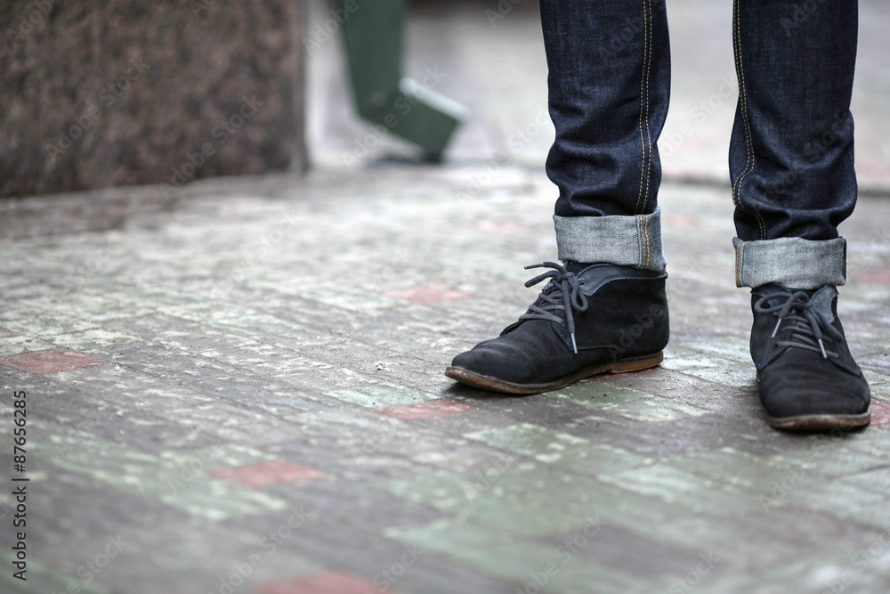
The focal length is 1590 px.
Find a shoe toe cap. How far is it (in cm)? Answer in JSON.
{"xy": [813, 391], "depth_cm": 186.5}
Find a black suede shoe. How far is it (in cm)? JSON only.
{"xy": [573, 331], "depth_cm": 203.6}
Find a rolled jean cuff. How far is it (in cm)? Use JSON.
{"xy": [790, 262], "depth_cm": 199.9}
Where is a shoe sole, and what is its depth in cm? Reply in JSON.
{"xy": [552, 385], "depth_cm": 201.2}
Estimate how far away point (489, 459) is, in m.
1.743
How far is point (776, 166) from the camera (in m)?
2.001
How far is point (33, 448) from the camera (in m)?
1.721
